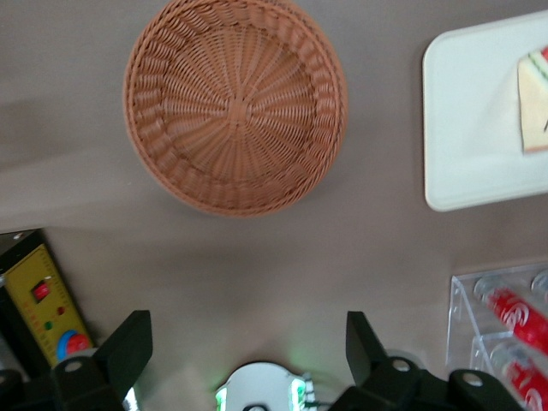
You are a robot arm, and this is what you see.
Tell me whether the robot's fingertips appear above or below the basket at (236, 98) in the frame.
below
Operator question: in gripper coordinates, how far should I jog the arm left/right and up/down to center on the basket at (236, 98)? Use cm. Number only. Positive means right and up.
-4.2, 15.7
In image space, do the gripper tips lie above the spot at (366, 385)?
yes
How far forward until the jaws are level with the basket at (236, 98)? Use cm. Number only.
33.5
